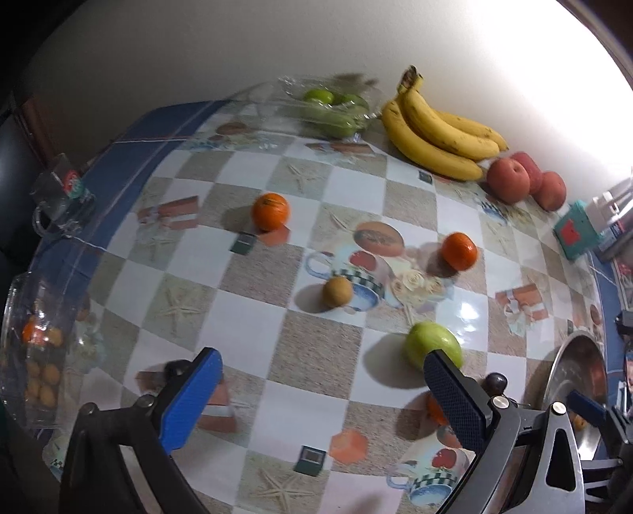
Q1. Which of the orange at 271,209 or the green fruit at 427,336 does not have the other one to its right, from the camera's view?
A1. the green fruit

Q2. If you index the photo as a matrix with rows counted from the top, does the orange at 271,209 sit in an earlier row than the green fruit at 427,336?
A2. yes

Q3. Suppose the picture is reflected across a vertical line. Would the green fruit at 427,336 then sit to the left or right of the orange at 271,209?
A3. left

